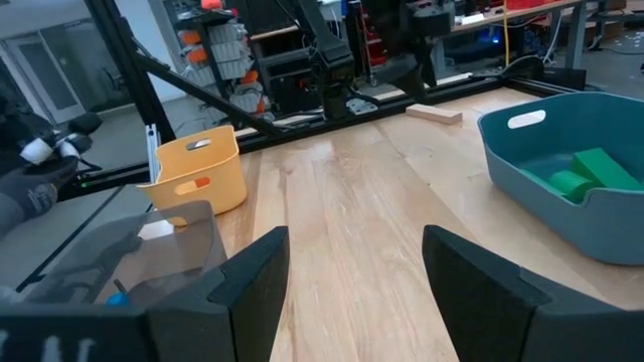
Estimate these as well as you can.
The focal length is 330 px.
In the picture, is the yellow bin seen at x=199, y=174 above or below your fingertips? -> Above
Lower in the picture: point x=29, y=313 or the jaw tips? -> Point x=29, y=313
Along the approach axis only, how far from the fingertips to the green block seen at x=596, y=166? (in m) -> 0.225 meters
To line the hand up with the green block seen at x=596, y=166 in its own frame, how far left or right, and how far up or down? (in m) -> Right 0.274 meters, down 0.047 meters
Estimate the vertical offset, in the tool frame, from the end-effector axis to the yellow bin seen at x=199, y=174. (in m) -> Down 0.086 meters
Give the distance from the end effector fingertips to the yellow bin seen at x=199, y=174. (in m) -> 0.365 meters
